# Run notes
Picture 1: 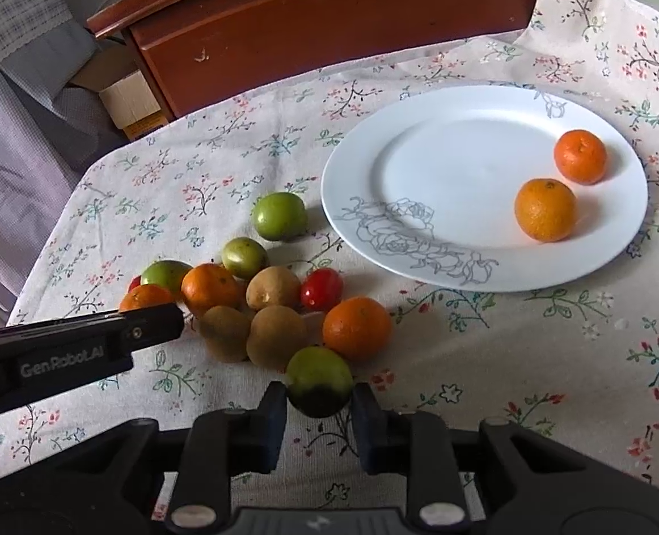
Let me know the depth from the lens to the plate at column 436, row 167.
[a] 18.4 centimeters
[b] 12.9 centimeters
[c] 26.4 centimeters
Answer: c
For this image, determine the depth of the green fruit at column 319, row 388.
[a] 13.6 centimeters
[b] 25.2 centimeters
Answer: a
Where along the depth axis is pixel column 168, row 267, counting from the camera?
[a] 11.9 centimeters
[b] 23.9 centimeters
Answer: b
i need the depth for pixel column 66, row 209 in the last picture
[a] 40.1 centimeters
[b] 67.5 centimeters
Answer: a
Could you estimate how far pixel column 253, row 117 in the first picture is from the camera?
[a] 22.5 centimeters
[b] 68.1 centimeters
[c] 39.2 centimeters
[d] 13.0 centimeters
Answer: c
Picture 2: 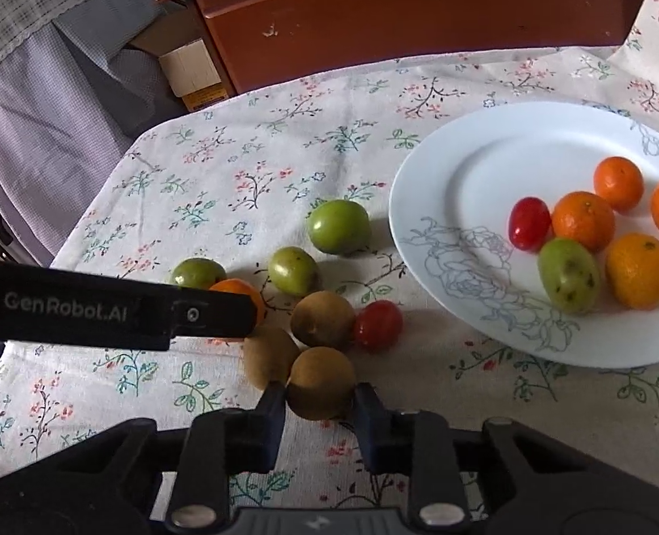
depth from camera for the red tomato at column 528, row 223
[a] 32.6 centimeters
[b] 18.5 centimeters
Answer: b
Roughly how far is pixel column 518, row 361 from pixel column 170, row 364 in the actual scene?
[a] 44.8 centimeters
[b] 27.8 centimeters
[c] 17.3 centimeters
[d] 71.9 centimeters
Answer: c
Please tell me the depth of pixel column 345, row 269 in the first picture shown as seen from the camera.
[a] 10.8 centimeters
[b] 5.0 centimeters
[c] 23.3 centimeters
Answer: c
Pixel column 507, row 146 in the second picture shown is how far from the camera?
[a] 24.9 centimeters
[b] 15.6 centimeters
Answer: a
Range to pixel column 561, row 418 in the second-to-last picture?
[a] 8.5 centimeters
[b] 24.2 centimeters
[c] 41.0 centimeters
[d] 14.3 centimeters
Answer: d
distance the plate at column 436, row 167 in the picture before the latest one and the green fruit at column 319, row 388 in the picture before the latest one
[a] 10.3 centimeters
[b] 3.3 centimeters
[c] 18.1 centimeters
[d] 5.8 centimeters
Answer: c
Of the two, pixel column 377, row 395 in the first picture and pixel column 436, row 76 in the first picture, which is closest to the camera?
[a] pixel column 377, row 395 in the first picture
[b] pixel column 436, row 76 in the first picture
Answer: a
